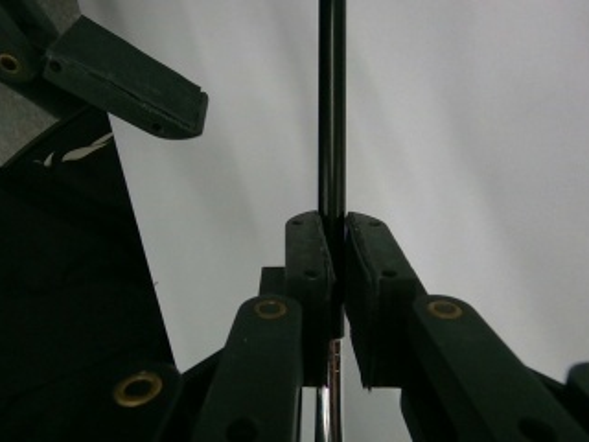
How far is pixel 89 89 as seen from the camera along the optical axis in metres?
0.109

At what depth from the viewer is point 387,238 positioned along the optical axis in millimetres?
89

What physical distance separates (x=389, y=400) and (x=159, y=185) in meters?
0.156

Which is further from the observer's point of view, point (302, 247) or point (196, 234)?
point (196, 234)

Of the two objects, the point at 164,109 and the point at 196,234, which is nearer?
the point at 164,109

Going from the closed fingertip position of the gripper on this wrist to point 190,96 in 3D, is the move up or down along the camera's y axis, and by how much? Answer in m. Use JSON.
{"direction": "up", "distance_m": 0.044}

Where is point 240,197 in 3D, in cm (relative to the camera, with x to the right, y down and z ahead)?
(-2.7, -1.2, 20.3)

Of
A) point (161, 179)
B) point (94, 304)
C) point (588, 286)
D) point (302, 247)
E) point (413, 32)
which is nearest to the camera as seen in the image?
point (302, 247)

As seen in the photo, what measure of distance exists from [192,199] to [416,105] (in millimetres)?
121

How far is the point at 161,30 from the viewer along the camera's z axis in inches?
8.87

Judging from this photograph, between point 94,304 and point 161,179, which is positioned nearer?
point 161,179

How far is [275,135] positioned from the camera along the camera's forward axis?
0.663 ft

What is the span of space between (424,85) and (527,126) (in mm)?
48

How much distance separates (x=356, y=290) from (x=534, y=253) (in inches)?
4.74

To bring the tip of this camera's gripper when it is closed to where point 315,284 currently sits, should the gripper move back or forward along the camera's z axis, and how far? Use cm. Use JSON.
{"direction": "back", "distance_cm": 3.6}

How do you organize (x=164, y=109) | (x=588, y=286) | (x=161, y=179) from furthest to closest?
(x=161, y=179), (x=588, y=286), (x=164, y=109)

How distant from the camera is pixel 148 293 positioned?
26.7 cm

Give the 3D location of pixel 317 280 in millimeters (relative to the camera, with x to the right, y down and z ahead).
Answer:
(4, 11, 76)

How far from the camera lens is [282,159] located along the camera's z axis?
0.656ft

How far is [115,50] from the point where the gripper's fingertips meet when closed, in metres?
0.082

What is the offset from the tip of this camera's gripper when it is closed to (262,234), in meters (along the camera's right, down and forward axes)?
(-0.025, 0.000, 0.086)

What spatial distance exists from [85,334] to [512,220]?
0.246 m

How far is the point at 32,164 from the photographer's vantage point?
1.005 ft

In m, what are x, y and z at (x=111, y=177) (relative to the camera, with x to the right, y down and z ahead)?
(-0.128, -0.030, 0.280)

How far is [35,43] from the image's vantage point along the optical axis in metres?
0.105

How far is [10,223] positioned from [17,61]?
201mm

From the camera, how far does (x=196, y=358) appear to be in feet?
0.655
